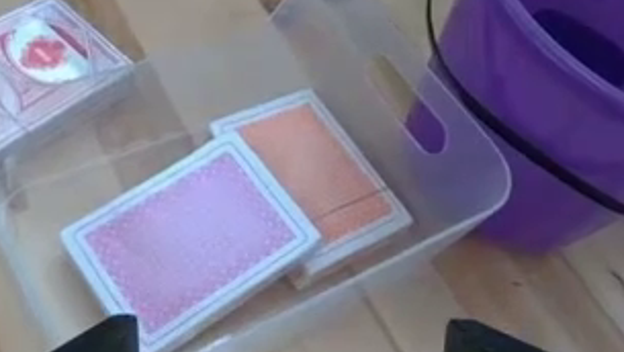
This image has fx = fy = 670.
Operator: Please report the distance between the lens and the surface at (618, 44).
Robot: Roughly 0.388 m from the viewpoint.
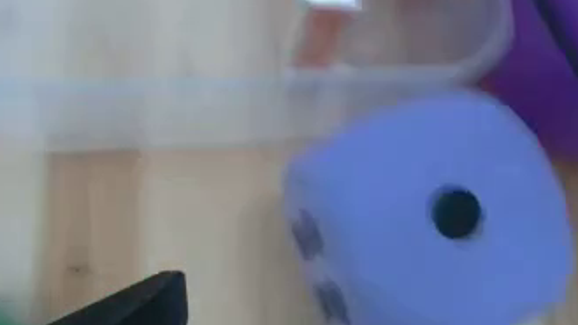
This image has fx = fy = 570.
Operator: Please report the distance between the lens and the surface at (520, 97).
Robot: Roughly 0.241 m from the viewpoint.
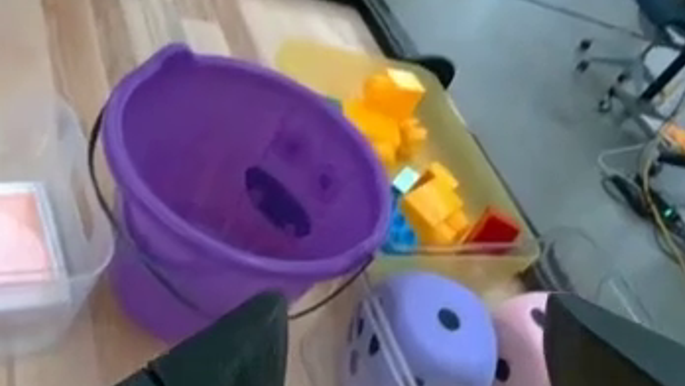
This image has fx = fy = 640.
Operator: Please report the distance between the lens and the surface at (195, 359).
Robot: Roughly 0.078 m from the viewpoint.
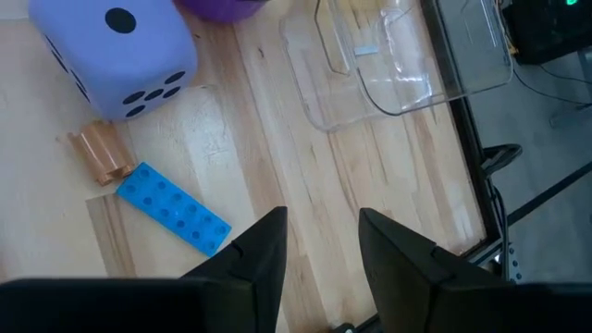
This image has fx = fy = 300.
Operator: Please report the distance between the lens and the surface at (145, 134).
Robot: Roughly 0.263 m from the viewpoint.
